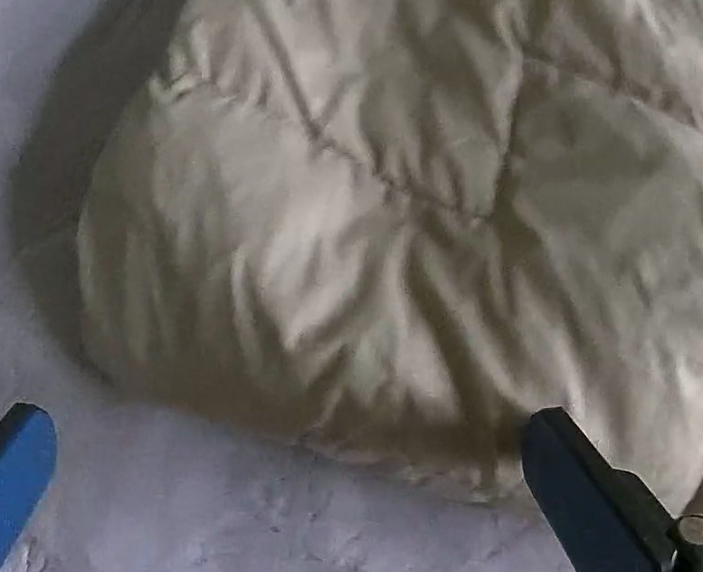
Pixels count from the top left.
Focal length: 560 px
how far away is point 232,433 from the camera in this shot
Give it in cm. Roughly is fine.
16 centimeters
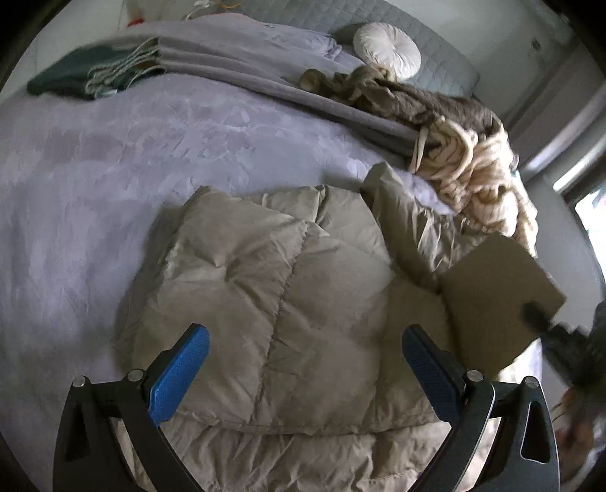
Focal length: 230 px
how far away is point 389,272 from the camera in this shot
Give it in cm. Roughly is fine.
23 centimeters
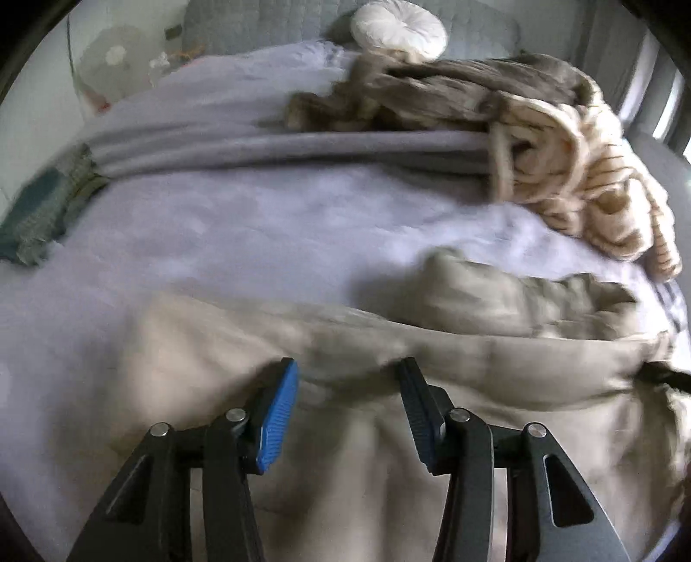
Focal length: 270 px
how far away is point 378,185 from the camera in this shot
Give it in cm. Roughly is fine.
28 centimeters
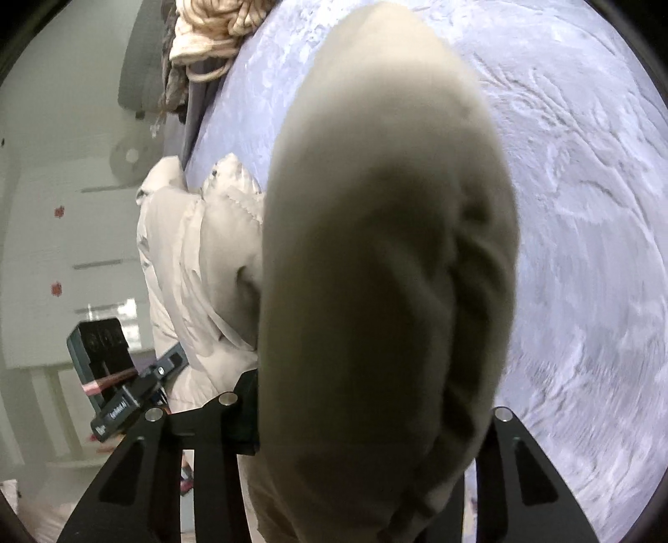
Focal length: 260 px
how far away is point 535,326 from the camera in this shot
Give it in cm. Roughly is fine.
9 centimeters
